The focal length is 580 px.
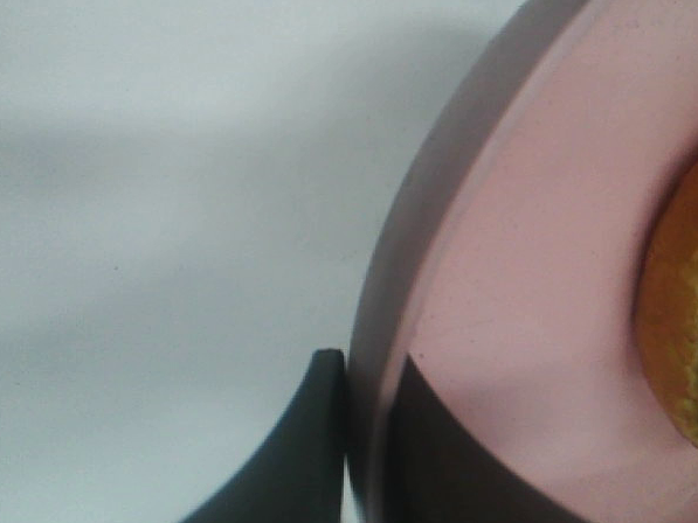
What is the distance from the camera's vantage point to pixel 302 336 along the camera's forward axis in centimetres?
27.8

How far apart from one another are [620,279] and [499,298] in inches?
1.46

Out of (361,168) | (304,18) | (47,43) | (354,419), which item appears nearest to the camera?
(354,419)

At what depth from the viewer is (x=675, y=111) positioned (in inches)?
4.96

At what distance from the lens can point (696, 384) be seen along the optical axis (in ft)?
0.461

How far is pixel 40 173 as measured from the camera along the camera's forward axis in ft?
0.636

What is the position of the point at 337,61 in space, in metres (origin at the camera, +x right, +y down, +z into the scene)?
(-0.005, -0.079, 0.228)

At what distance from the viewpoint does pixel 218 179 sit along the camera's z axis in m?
0.225

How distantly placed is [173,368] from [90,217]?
76mm

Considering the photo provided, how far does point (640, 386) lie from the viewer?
15.7cm

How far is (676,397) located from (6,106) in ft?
0.678

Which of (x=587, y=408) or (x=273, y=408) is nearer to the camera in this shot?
(x=587, y=408)

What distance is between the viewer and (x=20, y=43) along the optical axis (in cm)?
17.7

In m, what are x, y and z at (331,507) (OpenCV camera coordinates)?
(-0.002, 0.028, 0.067)

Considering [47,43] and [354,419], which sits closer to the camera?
[354,419]

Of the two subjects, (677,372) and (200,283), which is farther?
(200,283)

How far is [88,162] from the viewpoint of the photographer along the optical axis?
200 millimetres

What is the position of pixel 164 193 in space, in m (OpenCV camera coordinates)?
(-0.068, -0.025, 0.216)

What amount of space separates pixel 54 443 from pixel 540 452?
0.188m

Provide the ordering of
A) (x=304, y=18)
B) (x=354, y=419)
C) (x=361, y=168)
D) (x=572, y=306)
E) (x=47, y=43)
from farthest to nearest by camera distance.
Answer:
1. (x=361, y=168)
2. (x=304, y=18)
3. (x=47, y=43)
4. (x=572, y=306)
5. (x=354, y=419)

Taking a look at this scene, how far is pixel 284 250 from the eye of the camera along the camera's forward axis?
253 mm

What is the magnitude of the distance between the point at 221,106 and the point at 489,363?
0.138 metres

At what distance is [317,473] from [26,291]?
0.171 metres
